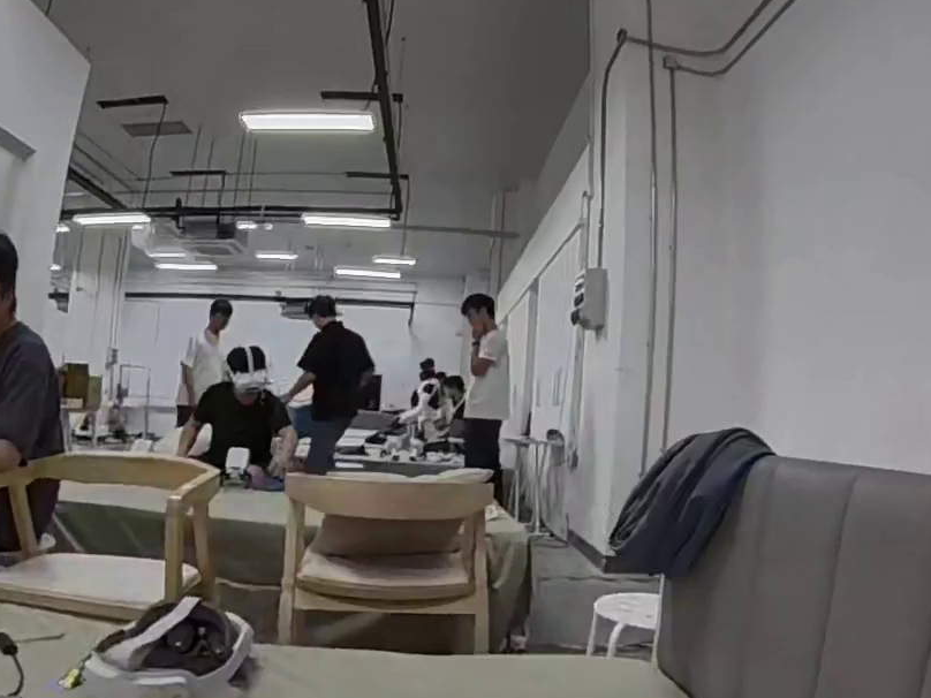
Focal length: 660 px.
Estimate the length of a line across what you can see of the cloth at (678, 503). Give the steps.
Actual size ≈ 25.3 cm
Opposite edges: (631, 573), (730, 428)
Size in pixels = √((730 - 631)² + (573 - 428)²) = 176 px
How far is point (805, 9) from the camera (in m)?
2.543
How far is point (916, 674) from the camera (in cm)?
44.2
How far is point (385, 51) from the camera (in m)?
4.767
